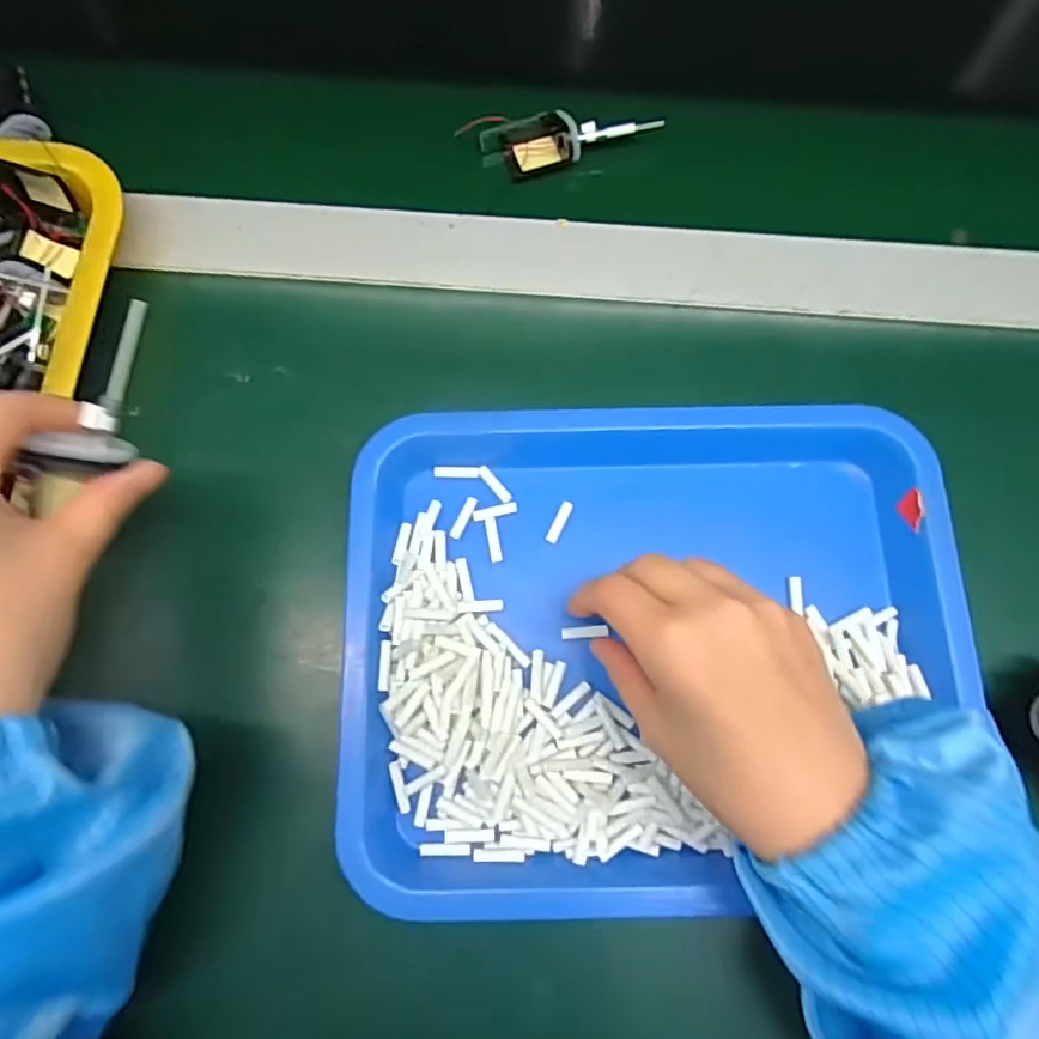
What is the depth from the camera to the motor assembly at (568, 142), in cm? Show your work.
Edges: (456, 137), (664, 119)
Physical size across the view ≈ 12.6 cm
Size in the image = √((664 - 456)² + (137 - 119)²) = 209 px
Focal length ≈ 670 px
Depth = focal length · physical size / size in the image = 670 · 12.6 / 209 = 40.4 cm
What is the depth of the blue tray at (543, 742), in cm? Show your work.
Edges: (341, 669), (981, 669)
Physical size across the view ≈ 30.1 cm
Size in the image = 981 - 341 = 640 px
Depth = focal length · physical size / size in the image = 670 · 30.1 / 640 = 31.5 cm
